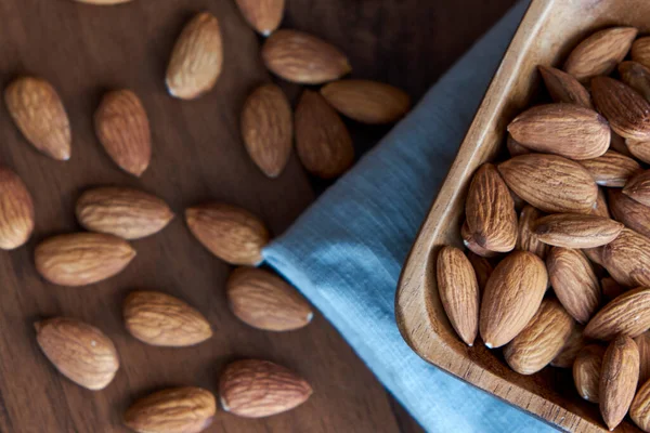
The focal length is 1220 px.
**Question:** the almond seen at (x=81, y=258) how wide
**Answer:** Around 1.3 cm

**Question:** longest dimension the almond seen at (x=81, y=258)
**Answer:** Around 2.4 cm

